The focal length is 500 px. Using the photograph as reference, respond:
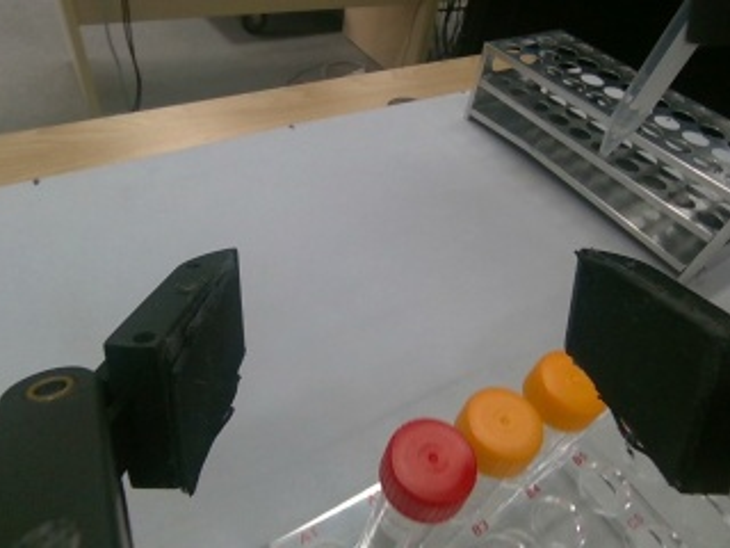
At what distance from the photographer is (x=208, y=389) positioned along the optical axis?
0.079 m

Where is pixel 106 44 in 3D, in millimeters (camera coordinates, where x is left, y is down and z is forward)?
(1008, -893, 1894)

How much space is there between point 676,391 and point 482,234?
0.300 meters

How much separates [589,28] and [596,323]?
4.247ft

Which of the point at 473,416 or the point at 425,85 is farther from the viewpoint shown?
the point at 425,85

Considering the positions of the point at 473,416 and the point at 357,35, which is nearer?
the point at 473,416

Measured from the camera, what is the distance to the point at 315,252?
1.082 ft

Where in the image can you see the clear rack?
(557, 514)

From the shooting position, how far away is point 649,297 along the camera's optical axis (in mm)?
80

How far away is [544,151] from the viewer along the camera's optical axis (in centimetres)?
42.2

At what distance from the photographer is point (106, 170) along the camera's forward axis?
35.9 cm

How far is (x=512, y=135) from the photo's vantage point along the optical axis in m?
0.441

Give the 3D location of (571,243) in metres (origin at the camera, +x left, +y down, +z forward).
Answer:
(-0.154, -0.023, 0.372)

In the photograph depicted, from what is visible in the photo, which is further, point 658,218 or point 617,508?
point 658,218

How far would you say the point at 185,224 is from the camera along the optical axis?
1.086ft

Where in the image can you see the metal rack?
(660, 147)

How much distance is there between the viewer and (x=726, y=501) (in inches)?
9.69

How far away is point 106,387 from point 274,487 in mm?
176

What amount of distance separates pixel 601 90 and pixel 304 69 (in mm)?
1823
